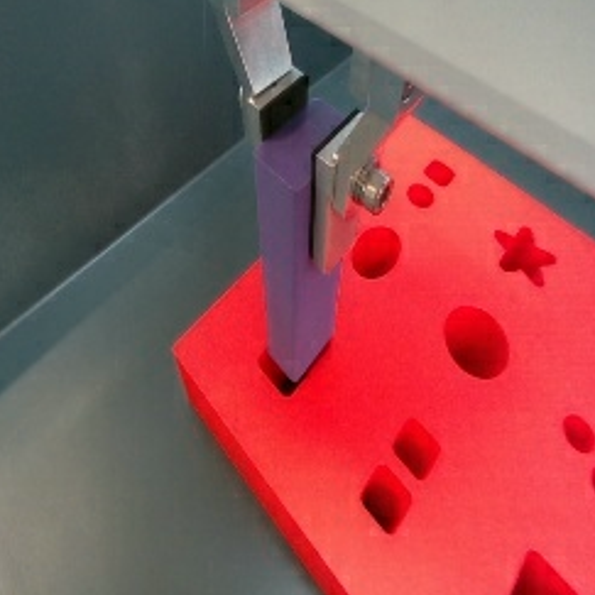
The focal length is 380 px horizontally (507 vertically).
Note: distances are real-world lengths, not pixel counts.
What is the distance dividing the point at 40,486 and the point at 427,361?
0.226 m

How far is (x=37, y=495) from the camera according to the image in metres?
0.211

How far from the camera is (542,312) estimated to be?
0.224 m

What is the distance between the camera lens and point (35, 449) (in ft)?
0.730

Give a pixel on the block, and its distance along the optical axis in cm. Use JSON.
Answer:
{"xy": [468, 454], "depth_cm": 18.5}

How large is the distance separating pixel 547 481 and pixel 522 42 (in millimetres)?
172

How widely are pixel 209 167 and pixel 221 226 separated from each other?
5.6 centimetres

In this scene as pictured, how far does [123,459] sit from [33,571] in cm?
5.8

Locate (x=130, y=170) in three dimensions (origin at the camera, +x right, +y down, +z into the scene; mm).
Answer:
(-128, -74, 289)

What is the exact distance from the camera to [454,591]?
158mm

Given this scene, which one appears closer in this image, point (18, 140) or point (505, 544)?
point (505, 544)

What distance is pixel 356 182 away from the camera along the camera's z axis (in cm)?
11.4

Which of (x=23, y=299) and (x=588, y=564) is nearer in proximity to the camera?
(x=588, y=564)

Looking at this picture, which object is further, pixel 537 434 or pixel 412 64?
pixel 537 434

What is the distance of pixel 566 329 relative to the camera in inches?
8.64

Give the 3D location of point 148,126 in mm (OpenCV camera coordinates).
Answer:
(-115, -99, 288)

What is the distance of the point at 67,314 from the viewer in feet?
0.870

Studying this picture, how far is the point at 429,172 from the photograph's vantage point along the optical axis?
0.283 meters
